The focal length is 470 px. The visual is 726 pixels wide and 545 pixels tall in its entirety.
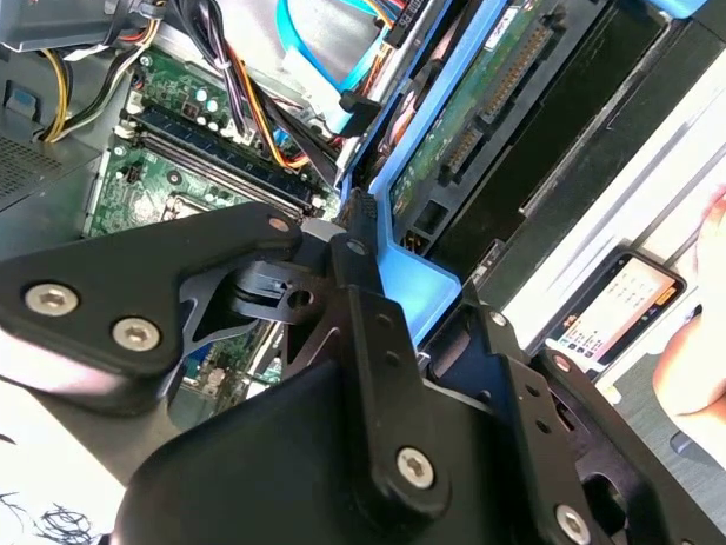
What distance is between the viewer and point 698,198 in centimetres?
38.2

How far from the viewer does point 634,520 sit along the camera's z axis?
0.085 m

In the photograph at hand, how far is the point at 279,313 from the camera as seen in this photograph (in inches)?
4.25

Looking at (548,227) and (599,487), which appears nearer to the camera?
(599,487)

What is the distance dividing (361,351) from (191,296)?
34mm

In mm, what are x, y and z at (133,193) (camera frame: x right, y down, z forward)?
(-184, -63, 373)

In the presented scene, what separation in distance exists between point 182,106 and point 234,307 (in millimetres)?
278

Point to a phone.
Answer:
(614, 300)

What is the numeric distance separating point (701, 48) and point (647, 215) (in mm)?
253

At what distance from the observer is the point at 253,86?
0.931 feet

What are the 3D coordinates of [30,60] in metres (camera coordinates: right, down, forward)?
(-0.239, -0.152, 0.333)

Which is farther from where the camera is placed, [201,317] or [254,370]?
[254,370]

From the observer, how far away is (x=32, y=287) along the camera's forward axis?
0.064m

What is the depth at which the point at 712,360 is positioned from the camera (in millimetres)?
472

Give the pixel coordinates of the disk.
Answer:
[473,86]

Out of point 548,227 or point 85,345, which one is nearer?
point 85,345

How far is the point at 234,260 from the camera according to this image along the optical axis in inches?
3.68

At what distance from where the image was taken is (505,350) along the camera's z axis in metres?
0.111

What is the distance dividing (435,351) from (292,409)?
2.64 inches
